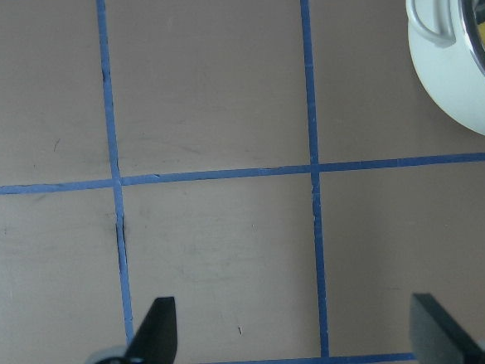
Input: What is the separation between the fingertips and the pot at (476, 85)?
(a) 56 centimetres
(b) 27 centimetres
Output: (b)
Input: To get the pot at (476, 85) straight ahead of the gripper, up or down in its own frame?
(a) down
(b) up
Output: (b)
